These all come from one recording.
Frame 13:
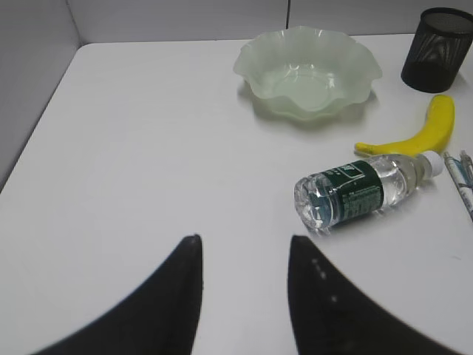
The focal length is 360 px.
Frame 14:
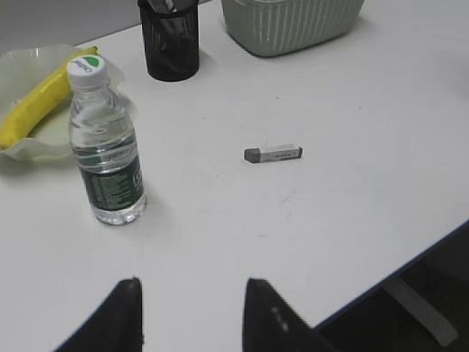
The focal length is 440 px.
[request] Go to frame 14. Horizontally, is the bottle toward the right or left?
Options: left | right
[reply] left
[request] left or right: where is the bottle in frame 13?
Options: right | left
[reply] right
